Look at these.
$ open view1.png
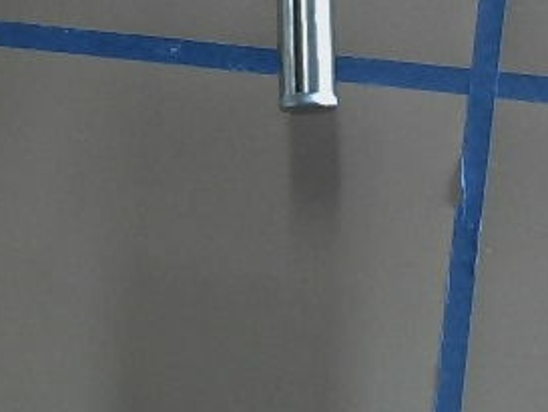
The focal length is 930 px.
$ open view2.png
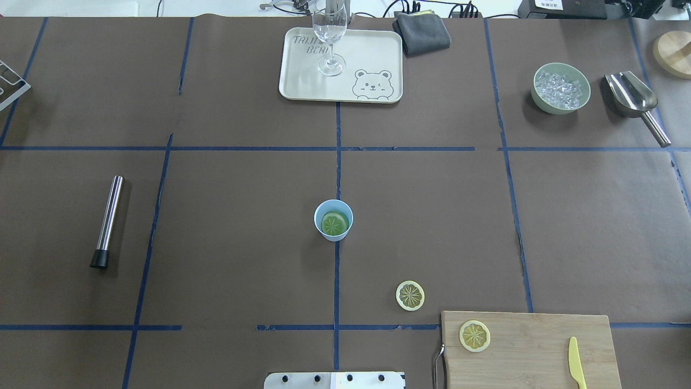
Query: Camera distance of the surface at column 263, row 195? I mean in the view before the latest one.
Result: I'd say 0.354m.
